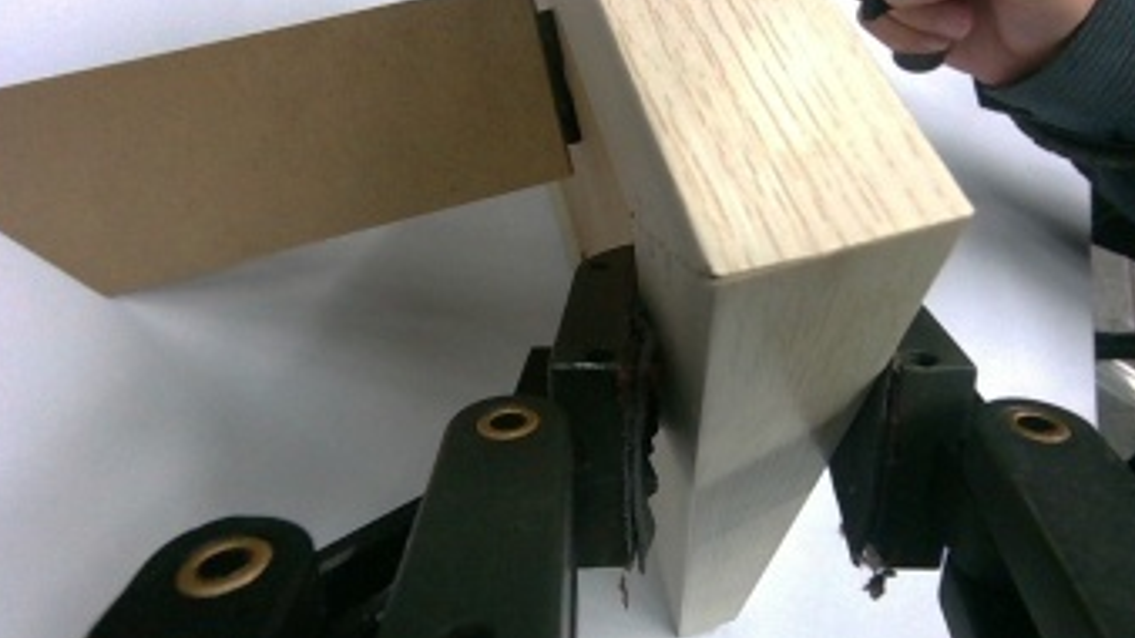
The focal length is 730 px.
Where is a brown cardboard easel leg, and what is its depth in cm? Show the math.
Pixel: (270, 135)
Opposite edges: (243, 39), (287, 246)
Apparent size = √((287 - 243)² + (246 - 39)²) = 212 px
Actual size ≈ 5.3 cm
Distance = focal length × actual size / apparent size = 730 × 5.3 / 212 = 18.2 cm
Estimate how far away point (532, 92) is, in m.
0.184
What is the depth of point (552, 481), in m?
0.063
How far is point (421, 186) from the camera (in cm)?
19.0
